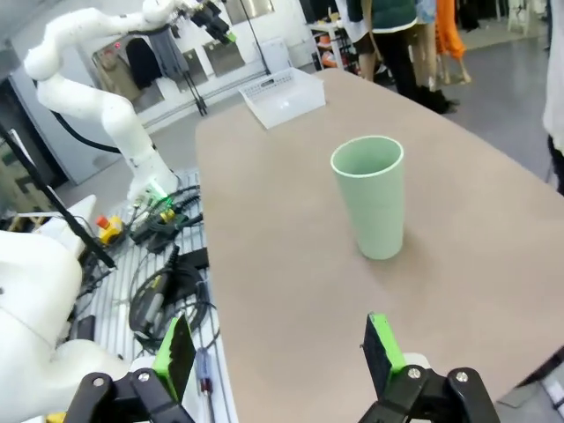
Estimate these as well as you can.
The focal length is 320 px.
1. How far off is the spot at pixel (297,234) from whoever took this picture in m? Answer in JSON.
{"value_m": 0.54}
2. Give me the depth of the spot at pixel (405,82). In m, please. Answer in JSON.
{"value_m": 2.01}
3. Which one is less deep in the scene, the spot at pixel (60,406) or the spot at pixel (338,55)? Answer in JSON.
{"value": "spot at pixel (60,406)"}
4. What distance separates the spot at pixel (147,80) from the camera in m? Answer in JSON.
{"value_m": 3.51}
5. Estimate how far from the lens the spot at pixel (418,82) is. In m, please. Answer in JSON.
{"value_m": 2.22}
